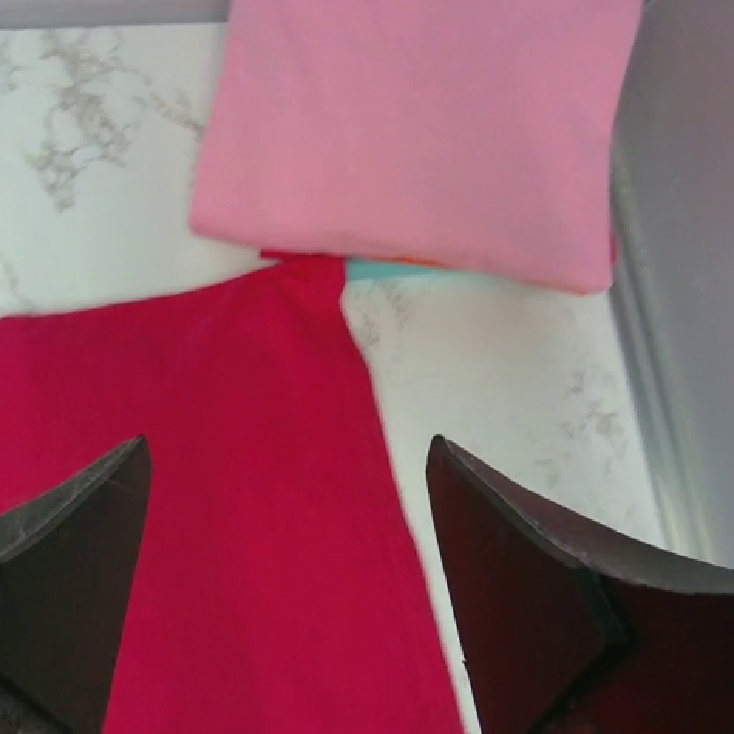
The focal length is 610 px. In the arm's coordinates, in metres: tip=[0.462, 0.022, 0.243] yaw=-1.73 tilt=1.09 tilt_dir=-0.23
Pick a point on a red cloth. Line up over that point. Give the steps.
Red cloth: at (278, 618)
Going straight down, the gripper lands at: (242, 489)
Offset right in the picture ≈ 0.022 m
Offset up in the picture ≈ -0.075 m
Picture right, in the arm's axes = (cos(yaw), sin(yaw)) = (cos(-1.73), sin(-1.73)) = (-0.159, -0.987)
Picture up, in the arm's axes = (-sin(yaw), cos(yaw)) = (0.987, -0.159)
Move = offset right · picture right + offset up · picture up = 0.022 · (-0.159, -0.987) + (-0.075) · (0.987, -0.159) = (-0.078, -0.010) m
Target = tip + move = (0.462, 0.022) + (-0.078, -0.010) = (0.384, 0.012) m
Length of the move = √((-0.078)² + (-0.010)²) = 0.079 m
Lined up before moving (within 0.02 m)? 0.079 ≥ 0.02, so no
